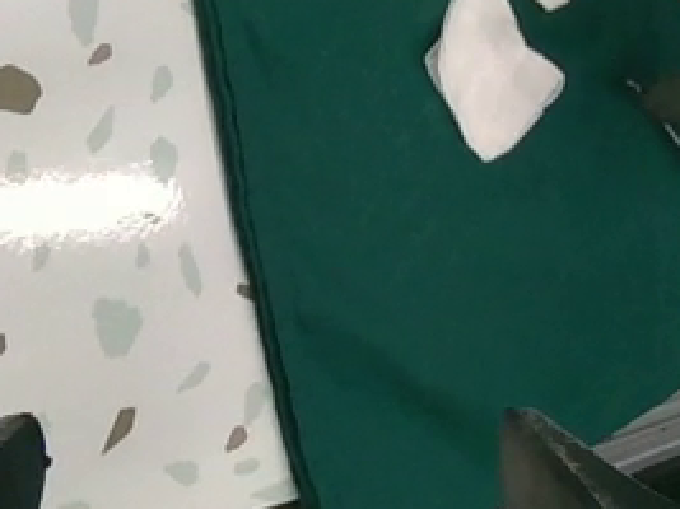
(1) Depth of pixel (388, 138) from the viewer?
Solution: Approx. 381 millimeters
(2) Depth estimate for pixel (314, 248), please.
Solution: Approx. 369 millimeters
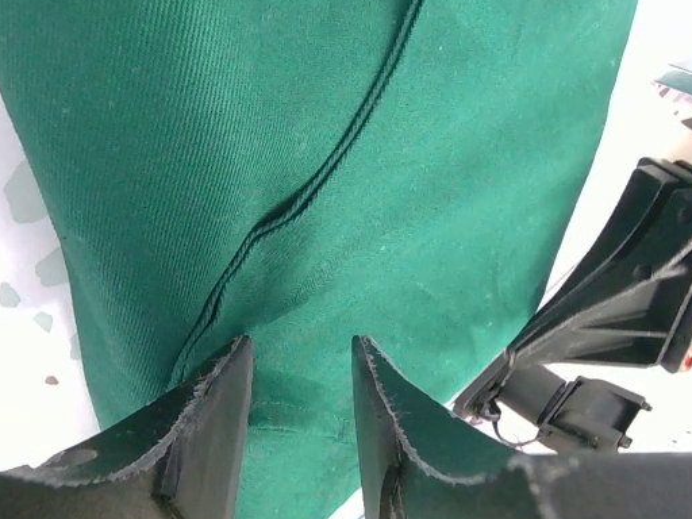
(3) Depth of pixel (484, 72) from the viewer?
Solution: Approx. 178 millimeters
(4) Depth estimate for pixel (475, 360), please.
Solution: Approx. 258 millimeters
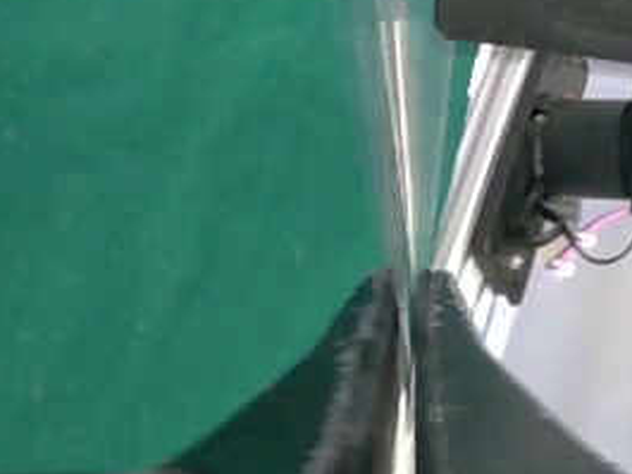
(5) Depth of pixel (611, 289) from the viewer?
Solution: Approx. 743 millimeters
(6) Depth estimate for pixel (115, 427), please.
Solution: Approx. 310 millimeters
